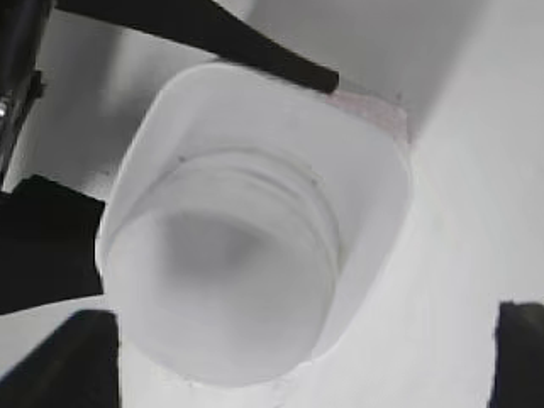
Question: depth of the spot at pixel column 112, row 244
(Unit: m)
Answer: 0.13 m.

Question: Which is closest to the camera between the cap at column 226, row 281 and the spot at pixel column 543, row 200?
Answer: The cap at column 226, row 281.

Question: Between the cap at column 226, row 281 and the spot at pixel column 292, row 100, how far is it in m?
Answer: 0.04 m.

